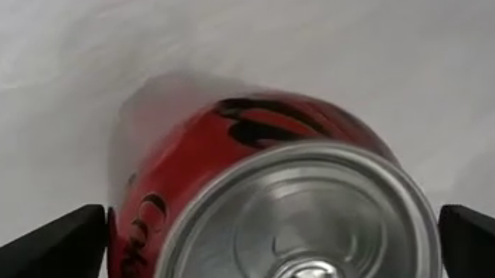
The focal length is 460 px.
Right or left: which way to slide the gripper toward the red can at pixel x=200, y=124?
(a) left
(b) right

a

